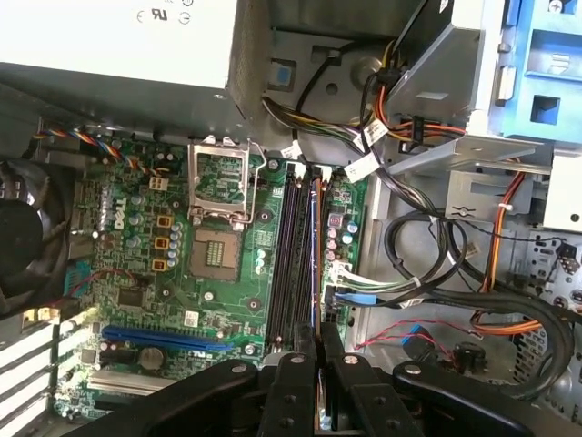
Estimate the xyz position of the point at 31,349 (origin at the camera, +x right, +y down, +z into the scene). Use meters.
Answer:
(-0.205, 0.100, 0.279)

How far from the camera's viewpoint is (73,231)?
29.8cm

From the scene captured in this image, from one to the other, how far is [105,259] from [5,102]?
0.451ft

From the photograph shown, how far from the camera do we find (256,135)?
0.269m

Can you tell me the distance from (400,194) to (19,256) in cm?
25.1

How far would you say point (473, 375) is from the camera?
0.274 meters

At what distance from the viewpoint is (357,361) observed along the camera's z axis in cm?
11.6

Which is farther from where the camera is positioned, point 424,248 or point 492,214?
point 424,248

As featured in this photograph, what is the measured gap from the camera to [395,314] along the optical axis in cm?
31.8

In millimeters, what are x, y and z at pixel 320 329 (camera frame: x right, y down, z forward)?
(13, 46, 156)

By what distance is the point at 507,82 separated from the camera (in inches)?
5.81

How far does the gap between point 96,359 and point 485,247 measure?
0.347 m

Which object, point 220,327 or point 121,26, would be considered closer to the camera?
point 121,26

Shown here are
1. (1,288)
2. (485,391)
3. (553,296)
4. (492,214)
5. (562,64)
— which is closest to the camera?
(485,391)

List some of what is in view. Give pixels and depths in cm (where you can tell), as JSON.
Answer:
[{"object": "processor socket", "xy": [216, 250], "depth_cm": 30.3}, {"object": "green motherboard", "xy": [219, 274], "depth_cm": 30.2}, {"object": "loose cables", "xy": [427, 291]}]

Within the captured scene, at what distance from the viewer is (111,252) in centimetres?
30.5

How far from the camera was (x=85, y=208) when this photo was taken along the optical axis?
0.303 metres

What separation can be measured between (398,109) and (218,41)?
0.170 m
